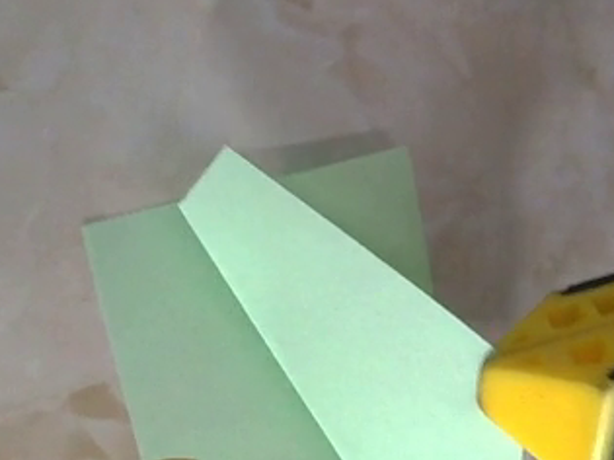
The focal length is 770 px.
(1) Report the depth value at the surface at (x=63, y=154). (Unit: cm) Reply in plain English.
Solution: In camera coordinates, the surface at (x=63, y=154) has a depth of 16.9 centimeters.
(2) Report the depth value at the surface at (x=254, y=197). (Unit: cm) Reply in plain English.
Solution: In camera coordinates, the surface at (x=254, y=197) has a depth of 18.2 centimeters.
(3) Report the depth value at the surface at (x=123, y=219). (Unit: cm) Reply in plain English.
Solution: In camera coordinates, the surface at (x=123, y=219) has a depth of 17.7 centimeters.
(4) Report the depth value at the surface at (x=540, y=110). (Unit: cm) Reply in plain English.
Solution: In camera coordinates, the surface at (x=540, y=110) has a depth of 28.2 centimeters.
